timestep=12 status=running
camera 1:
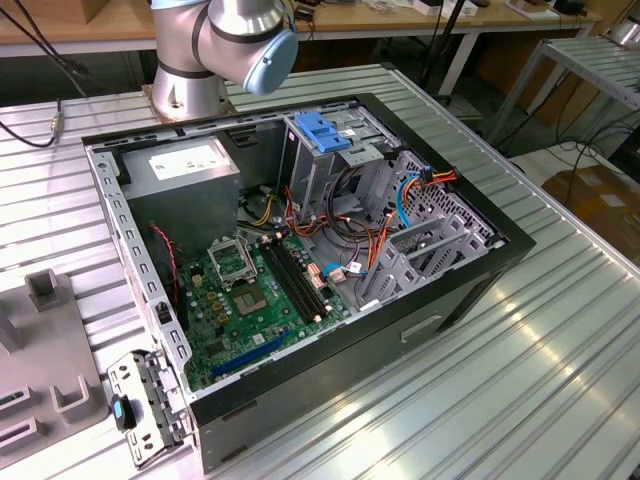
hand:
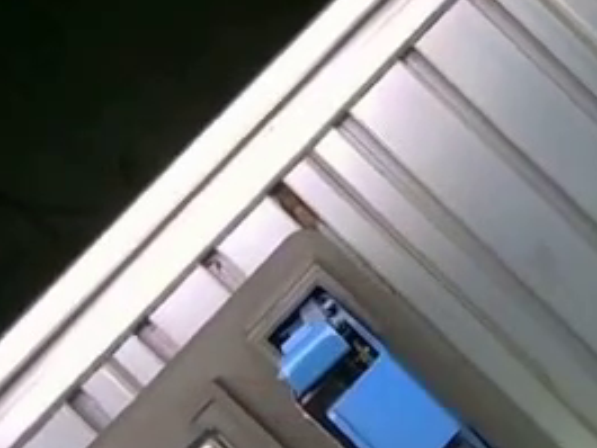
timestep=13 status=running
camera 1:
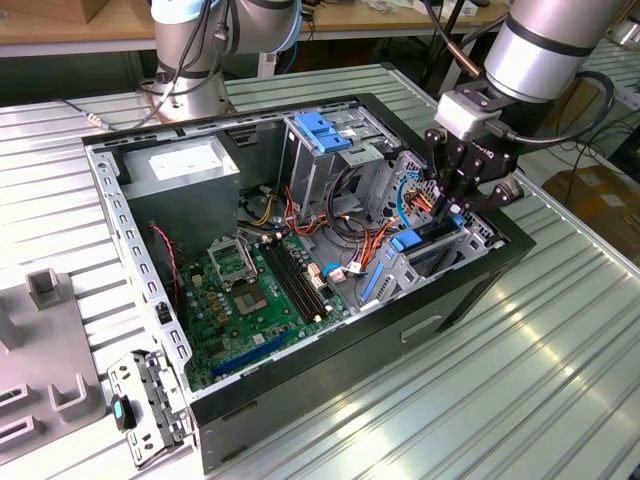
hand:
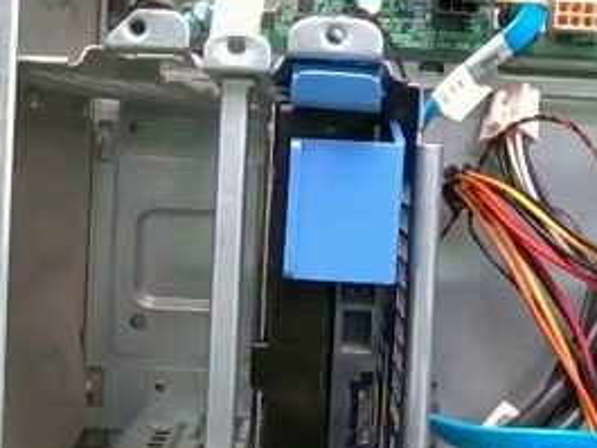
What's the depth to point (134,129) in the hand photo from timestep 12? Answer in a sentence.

Its depth is about 119.1 centimeters.

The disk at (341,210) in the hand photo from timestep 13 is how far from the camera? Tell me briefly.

Estimated at 16.4 centimeters.

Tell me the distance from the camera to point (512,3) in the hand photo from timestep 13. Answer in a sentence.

The camera is 29.5 centimeters from point (512,3) in the hand photo from timestep 13.

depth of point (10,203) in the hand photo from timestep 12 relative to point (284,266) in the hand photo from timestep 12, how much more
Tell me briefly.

Roughly 82.7 centimeters.

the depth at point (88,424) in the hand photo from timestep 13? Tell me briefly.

Roughly 32.3 centimeters.

